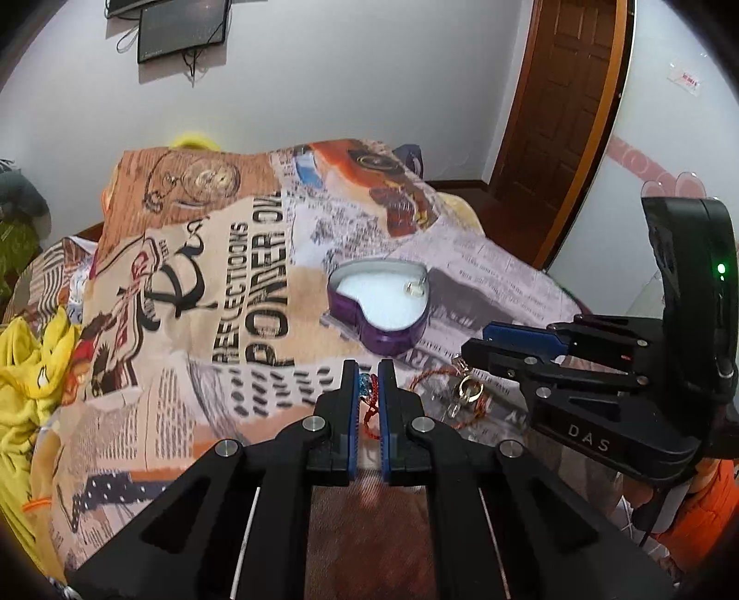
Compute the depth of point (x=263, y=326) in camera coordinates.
240 mm.
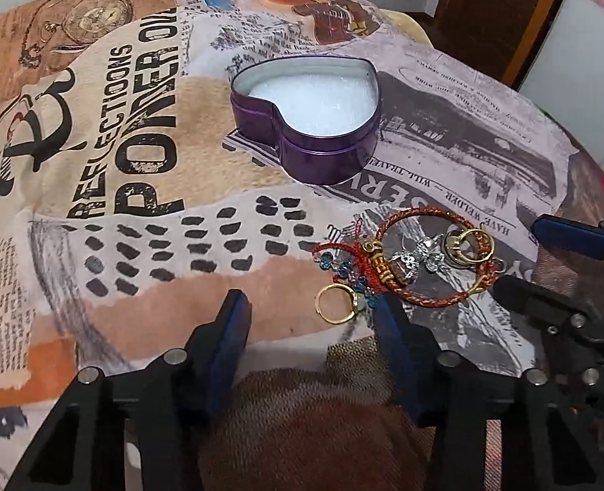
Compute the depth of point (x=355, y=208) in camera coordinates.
165 mm.
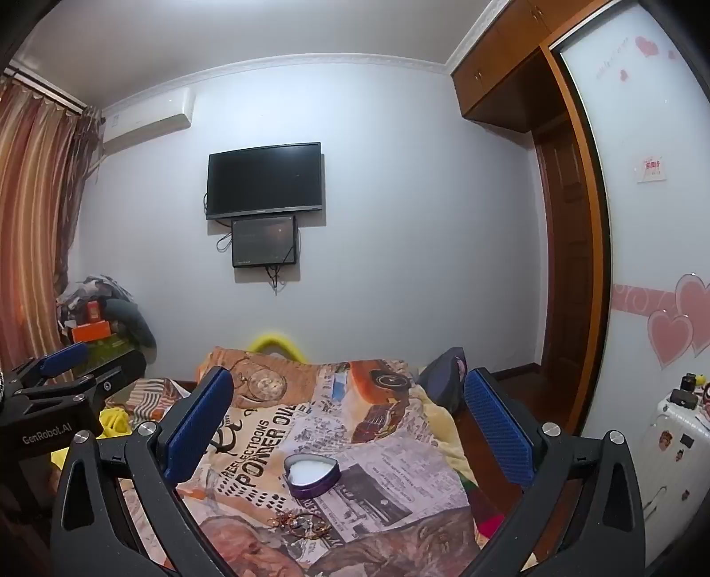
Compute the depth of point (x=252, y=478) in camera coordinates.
404 mm.
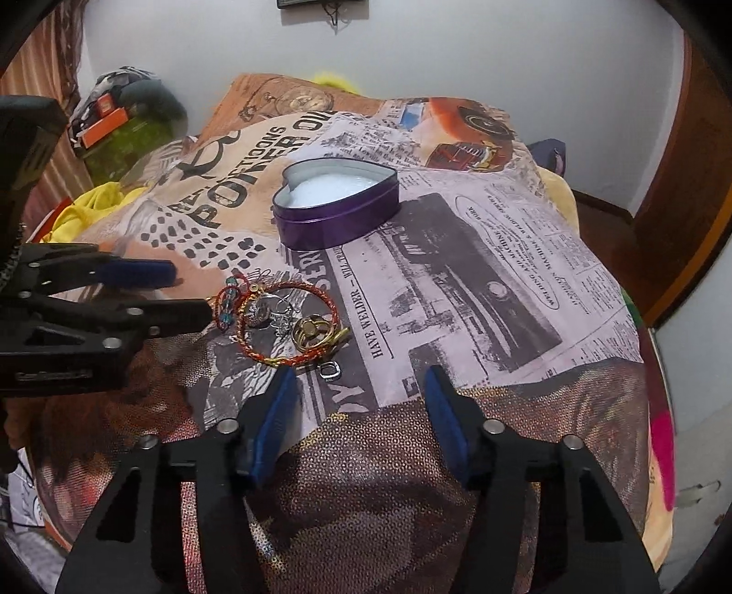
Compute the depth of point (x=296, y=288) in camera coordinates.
170 mm.
